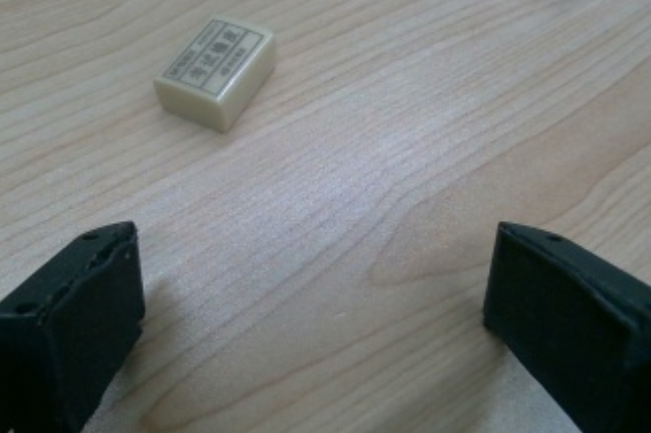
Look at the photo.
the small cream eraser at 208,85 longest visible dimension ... 34 mm.
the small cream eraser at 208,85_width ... 23 mm.
